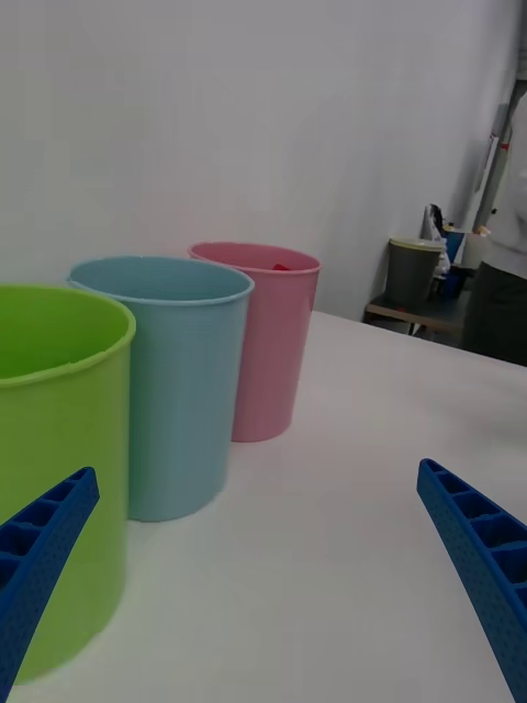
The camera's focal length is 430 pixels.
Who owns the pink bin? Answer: I can't tell from the photo who owns the pink bin.
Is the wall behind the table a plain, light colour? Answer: Yes
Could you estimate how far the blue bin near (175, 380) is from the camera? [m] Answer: 0.354 metres
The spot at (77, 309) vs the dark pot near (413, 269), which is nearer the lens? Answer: the spot at (77, 309)
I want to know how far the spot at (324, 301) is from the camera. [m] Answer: 1.214 metres
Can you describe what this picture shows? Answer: Three colourful bins, green, light blue and pink, stand in a row on a white table between two blue gripper fingers, with a dark bucket and other items in the background.
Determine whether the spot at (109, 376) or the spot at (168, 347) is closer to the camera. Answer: the spot at (109, 376)
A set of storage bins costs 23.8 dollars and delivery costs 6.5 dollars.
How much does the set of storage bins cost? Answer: 23.8 dollars
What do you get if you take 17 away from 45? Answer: Taking 17 away from 45 leaves 28.
